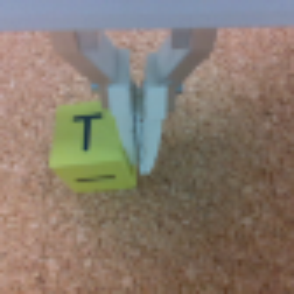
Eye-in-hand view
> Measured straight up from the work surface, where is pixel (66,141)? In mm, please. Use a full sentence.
Relative to the work surface, the height of pixel (66,141) is 42 mm.
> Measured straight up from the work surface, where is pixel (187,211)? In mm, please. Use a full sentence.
Relative to the work surface, the height of pixel (187,211) is 0 mm.
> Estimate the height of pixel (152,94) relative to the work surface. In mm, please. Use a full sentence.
Pixel (152,94) is 16 mm above the work surface.
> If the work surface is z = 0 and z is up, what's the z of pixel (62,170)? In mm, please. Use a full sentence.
Relative to the work surface, the height of pixel (62,170) is 36 mm.
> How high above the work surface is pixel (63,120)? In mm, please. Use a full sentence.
Pixel (63,120) is 42 mm above the work surface.
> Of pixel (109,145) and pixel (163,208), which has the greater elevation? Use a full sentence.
Of pixel (109,145) and pixel (163,208), pixel (109,145) is higher.
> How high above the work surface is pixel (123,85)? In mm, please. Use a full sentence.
Pixel (123,85) is 24 mm above the work surface.
